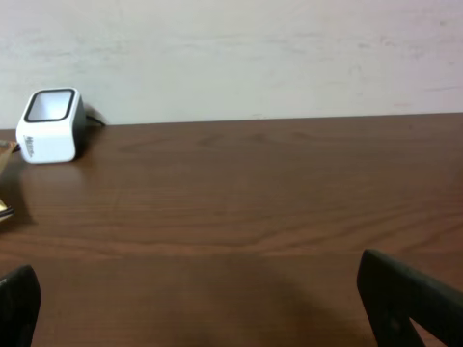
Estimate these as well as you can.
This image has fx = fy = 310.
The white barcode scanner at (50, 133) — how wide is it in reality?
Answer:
Around 4.1 in across.
